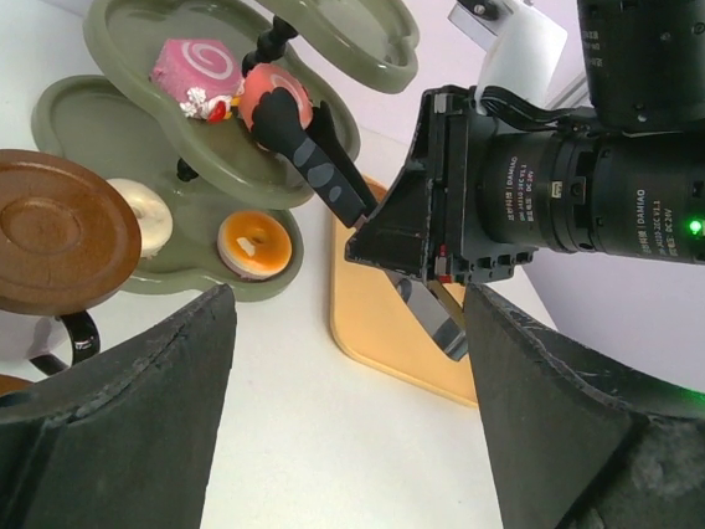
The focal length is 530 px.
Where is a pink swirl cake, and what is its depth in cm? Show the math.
Pixel: (196, 75)
Edges: (157, 58), (240, 95)
Span in pixels = √((240 − 157)² + (95 − 58)²) = 91 px
Actual span ≈ 6.1 cm
Depth = focal length × actual span ÷ span in pixels = 530 × 6.1 ÷ 91 = 35.5 cm
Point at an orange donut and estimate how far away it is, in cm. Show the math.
Pixel: (255, 248)
Edges: (219, 245), (292, 245)
Span in pixels = 292 − 219 = 73 px
Actual span ≈ 7.0 cm
Depth = focal length × actual span ÷ span in pixels = 530 × 7.0 ÷ 73 = 50.8 cm
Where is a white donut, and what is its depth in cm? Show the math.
Pixel: (153, 212)
Edges: (132, 180), (161, 247)
Span in pixels = √((161 − 132)² + (247 − 180)²) = 73 px
Actual span ≈ 6.2 cm
Depth = focal length × actual span ÷ span in pixels = 530 × 6.2 ÷ 73 = 45.0 cm
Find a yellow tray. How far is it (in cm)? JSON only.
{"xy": [380, 335], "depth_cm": 56.6}
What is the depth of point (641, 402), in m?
0.068
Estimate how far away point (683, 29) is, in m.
0.169
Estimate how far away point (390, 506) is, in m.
0.437
